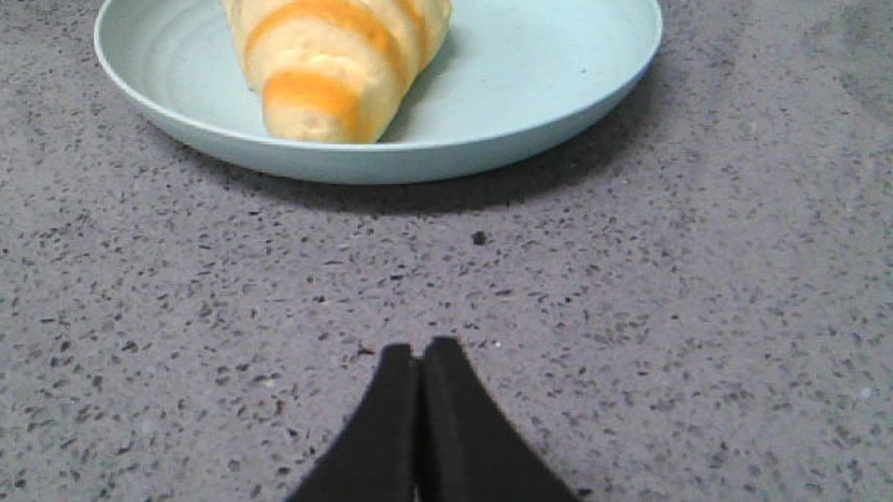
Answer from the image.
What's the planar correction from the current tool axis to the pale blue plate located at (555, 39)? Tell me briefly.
It's 5.4 centimeters to the right and 2.9 centimeters up.

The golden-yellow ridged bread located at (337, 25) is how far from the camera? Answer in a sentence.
In camera coordinates, the golden-yellow ridged bread located at (337, 25) has a depth of 22.1 centimeters.

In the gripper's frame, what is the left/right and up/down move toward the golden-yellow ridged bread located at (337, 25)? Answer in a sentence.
To aim the arm at the golden-yellow ridged bread located at (337, 25), jog it 2.7 centimeters to the left and 4.3 centimeters up.

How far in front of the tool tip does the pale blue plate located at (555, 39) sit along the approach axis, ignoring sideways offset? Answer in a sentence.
Moving straight along its axis, the tool tip reaches the level of the pale blue plate located at (555, 39) after 19.7 centimeters.

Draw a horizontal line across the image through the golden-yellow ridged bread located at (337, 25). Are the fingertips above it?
No.

